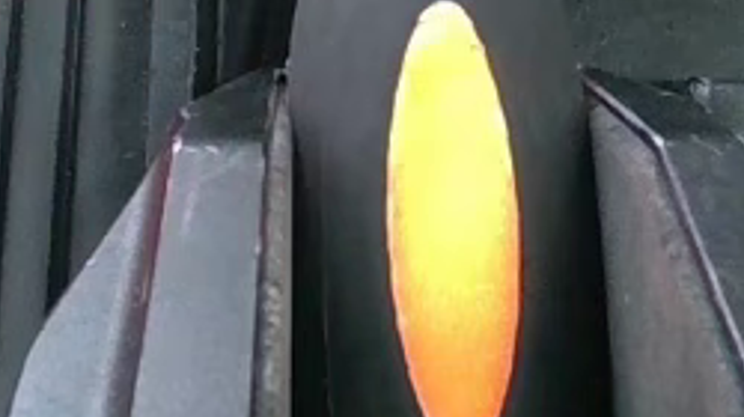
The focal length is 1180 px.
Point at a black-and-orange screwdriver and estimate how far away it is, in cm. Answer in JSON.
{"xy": [444, 195], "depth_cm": 7.6}
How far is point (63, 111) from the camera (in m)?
0.102
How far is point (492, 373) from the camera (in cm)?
7.4
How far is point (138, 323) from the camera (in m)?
0.063
